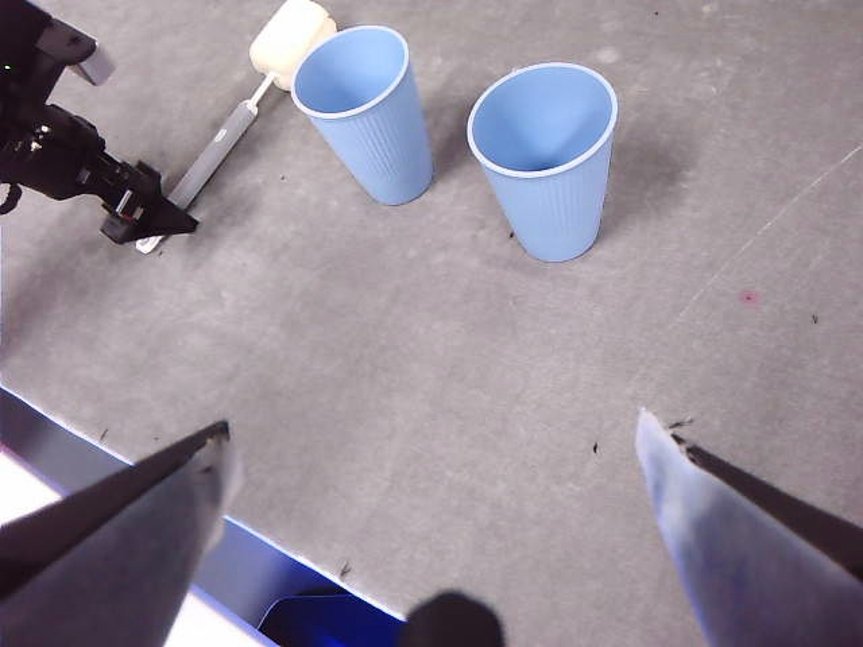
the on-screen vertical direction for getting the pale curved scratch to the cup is up
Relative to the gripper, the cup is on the right.
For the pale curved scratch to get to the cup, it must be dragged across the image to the left.
